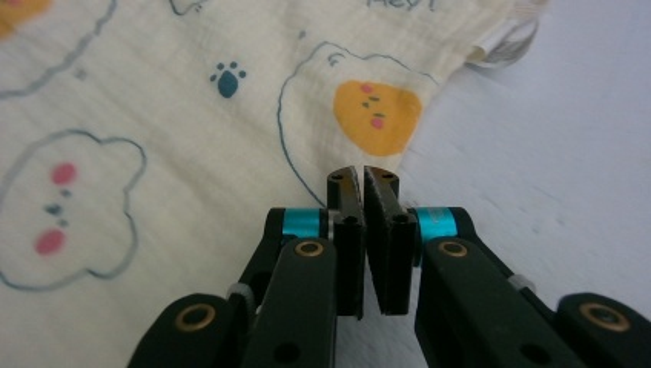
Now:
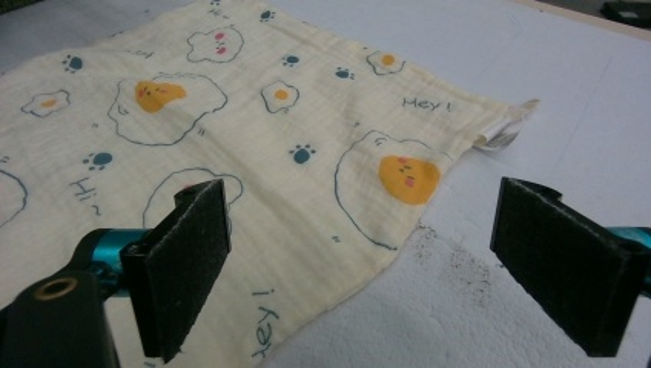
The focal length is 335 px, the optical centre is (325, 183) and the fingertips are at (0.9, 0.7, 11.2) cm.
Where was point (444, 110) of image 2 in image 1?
[425, 10]
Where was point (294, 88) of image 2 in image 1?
out of view
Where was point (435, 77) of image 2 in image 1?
out of view
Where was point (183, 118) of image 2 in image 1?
[48, 48]
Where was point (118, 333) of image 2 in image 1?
out of view
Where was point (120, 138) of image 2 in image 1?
out of view
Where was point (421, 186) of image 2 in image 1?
[394, 127]
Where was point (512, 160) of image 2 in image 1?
[522, 82]
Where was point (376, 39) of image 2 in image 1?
out of view
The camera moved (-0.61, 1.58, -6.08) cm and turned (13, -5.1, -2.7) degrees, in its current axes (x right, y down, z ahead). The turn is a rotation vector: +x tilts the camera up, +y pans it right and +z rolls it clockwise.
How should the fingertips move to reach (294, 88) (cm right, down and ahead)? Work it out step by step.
Match in image 1: out of view, so can't triangulate
Estimated depth ≈ 24.1 cm
Right of the camera = (x − centre x) × depth / focal length = (294 − 325) × 24.1 / 335 = -2.2 cm
Down from the camera = (y − centre y) × depth / focal length = (88 − 183) × 24.1 / 335 = -6.8 cm
Offset = (right, down, depth) − fingertips = (-2.2, -6.8, 24.1) − (0.9, 0.7, 11.2) = (-3.1, -7.5, 12.9) cm
Between the fingers? no
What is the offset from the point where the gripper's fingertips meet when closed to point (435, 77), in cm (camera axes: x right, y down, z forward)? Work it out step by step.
Match in image 1: out of view, so can't triangulate
Estimated depth ≈ 25.0 cm
Right of the camera = (x − centre x) × depth / focal length = (435 − 325) × 25.0 / 335 = 8.2 cm
Down from the camera = (y − centre y) × depth / focal length = (77 − 183) × 25.0 / 335 = -7.9 cm
Offset = (right, down, depth) − fingertips = (8.2, -7.9, 25.0) − (0.9, 0.7, 11.2) = (7.3, -8.6, 13.8) cm
Between the fingers? no
